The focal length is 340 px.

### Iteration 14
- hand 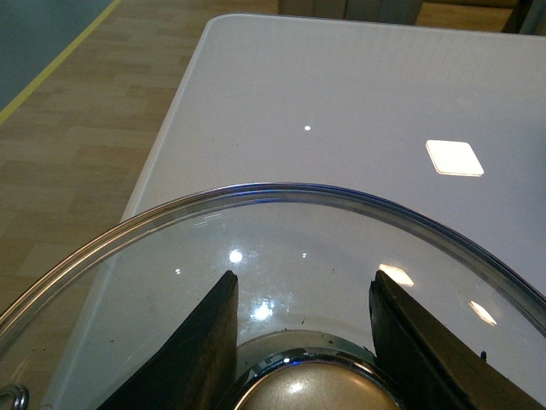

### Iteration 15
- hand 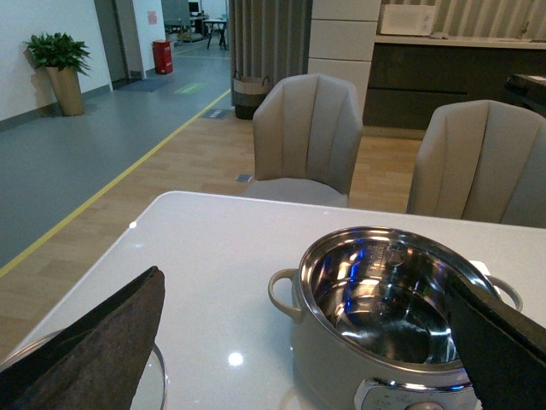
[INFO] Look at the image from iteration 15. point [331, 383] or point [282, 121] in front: point [331, 383]
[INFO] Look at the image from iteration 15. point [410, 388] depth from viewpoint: 0.315 m
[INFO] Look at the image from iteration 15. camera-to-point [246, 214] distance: 0.832 m
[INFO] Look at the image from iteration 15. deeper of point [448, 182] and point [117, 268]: point [448, 182]
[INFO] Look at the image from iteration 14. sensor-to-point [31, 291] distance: 0.131 m
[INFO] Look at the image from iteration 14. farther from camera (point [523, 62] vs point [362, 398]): point [523, 62]
